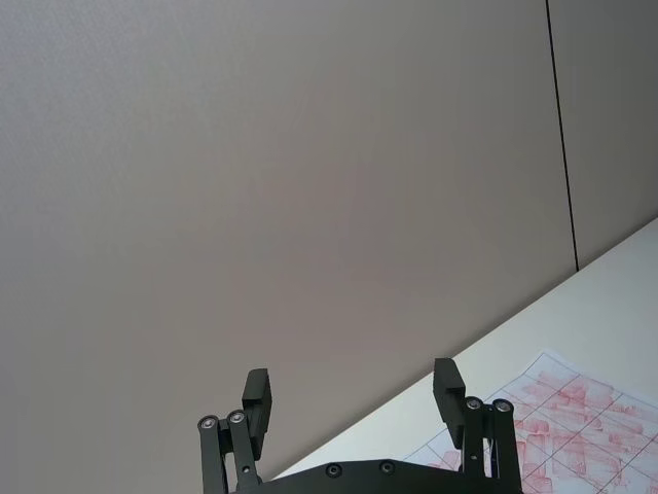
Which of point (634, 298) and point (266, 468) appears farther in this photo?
point (634, 298)

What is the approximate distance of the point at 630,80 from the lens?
0.556m

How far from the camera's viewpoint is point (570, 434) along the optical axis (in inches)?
12.74

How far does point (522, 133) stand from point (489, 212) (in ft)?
0.335

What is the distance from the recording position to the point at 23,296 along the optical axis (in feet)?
0.856

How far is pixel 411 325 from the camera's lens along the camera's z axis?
42.4 centimetres

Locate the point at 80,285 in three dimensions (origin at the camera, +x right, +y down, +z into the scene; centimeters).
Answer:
(-17.2, 3.1, 27.6)

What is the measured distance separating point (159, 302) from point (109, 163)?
105 millimetres

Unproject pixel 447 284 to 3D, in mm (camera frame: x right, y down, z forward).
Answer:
(127, 48, 441)

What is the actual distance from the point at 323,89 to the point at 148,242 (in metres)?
0.187

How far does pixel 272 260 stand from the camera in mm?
341

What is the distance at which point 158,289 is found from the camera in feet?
0.986

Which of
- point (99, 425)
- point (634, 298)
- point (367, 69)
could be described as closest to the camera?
point (99, 425)

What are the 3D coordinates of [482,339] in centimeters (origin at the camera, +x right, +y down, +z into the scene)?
(17.5, 11.3, 46.4)

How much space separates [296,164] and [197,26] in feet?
0.404

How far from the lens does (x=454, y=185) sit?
0.427m

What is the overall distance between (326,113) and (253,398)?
0.824 feet

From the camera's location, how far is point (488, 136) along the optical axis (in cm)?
44.1

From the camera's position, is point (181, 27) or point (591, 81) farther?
point (591, 81)

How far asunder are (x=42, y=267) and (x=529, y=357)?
0.438 meters

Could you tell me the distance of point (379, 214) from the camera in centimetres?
38.6

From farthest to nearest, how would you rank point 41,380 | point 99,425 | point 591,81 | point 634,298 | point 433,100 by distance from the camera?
1. point 591,81
2. point 634,298
3. point 433,100
4. point 99,425
5. point 41,380

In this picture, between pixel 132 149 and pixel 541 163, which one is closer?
pixel 132 149
